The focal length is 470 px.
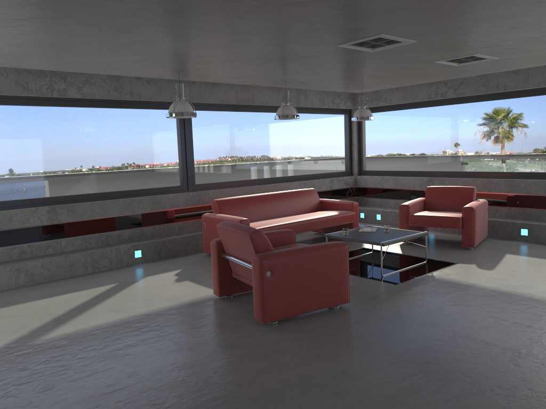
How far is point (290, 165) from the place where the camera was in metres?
9.58

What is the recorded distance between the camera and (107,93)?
6.95 meters

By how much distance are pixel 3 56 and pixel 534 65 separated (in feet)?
21.4

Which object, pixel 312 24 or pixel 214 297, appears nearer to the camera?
pixel 312 24

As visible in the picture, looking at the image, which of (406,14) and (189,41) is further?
(189,41)

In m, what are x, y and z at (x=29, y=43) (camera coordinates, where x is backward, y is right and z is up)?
(-4.20, -2.17, 1.43)

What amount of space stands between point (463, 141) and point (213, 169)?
4.67 meters

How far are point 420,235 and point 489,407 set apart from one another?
11.8 ft

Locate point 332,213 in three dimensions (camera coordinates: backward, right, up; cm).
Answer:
(-791, 100, -16)

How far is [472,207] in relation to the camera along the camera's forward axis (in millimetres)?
7085

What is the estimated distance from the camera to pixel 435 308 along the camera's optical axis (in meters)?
4.70

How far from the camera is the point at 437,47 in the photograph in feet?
16.5

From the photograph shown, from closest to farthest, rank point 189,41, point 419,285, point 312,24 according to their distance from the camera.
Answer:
point 312,24, point 189,41, point 419,285

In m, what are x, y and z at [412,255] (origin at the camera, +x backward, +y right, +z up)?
(-6.94, 2.05, -0.76)

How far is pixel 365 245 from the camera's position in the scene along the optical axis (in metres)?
7.81

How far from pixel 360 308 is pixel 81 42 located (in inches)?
143

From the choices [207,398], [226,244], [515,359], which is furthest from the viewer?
[226,244]

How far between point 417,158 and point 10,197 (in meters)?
7.30

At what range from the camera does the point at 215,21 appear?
12.2ft

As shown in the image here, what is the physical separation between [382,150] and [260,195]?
3608mm

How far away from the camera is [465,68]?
6576mm

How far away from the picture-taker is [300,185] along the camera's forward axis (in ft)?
31.5

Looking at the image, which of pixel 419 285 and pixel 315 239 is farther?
pixel 315 239
